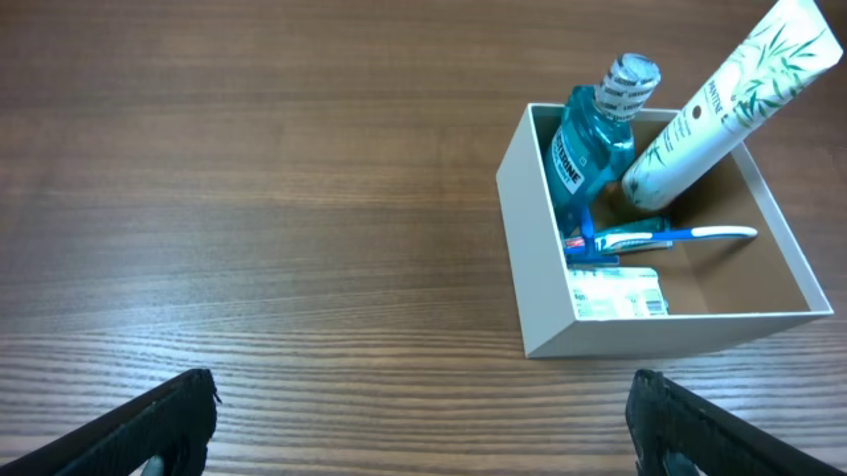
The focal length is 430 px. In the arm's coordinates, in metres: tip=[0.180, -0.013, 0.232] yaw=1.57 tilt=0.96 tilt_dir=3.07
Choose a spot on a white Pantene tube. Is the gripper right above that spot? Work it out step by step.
White Pantene tube: pixel (789, 50)
Spot straight below the gripper: (386, 447)
Gap right in the picture ≈ 0.237 m
Gap up in the picture ≈ 0.218 m
Picture right, in the arm's axes = (cos(yaw), sin(yaw)) = (cos(1.57), sin(1.57)) = (0.001, 1.000)
Picture up, in the arm's axes = (-sin(yaw), cos(yaw)) = (-1.000, 0.001)
Move = gap right · picture right + gap up · picture up = 0.237 · (0.001, 1.000) + 0.218 · (-1.000, 0.001) = (-0.218, 0.237) m
Target = tip + move = (0.180, -0.013) + (-0.218, 0.237) = (-0.038, 0.224) m
Distance to move = √((-0.218)² + 0.237²) = 0.322 m
Lined up (within 0.02 m)? 0.322 ≥ 0.02, so no
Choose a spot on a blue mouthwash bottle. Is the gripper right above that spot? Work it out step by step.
Blue mouthwash bottle: pixel (589, 156)
Spot straight below the gripper: (386, 447)
Gap right in the picture ≈ 0.135 m
Gap up in the picture ≈ 0.187 m
Picture right, in the arm's axes = (cos(yaw), sin(yaw)) = (cos(1.57), sin(1.57)) = (0.001, 1.000)
Picture up, in the arm's axes = (-sin(yaw), cos(yaw)) = (-1.000, 0.001)
Move = gap right · picture right + gap up · picture up = 0.135 · (0.001, 1.000) + 0.187 · (-1.000, 0.001) = (-0.187, 0.135) m
Target = tip + move = (0.180, -0.013) + (-0.187, 0.135) = (-0.007, 0.122) m
Distance to move = √((-0.187)² + 0.135²) = 0.231 m
Lined up (within 0.02 m)? 0.231 ≥ 0.02, so no
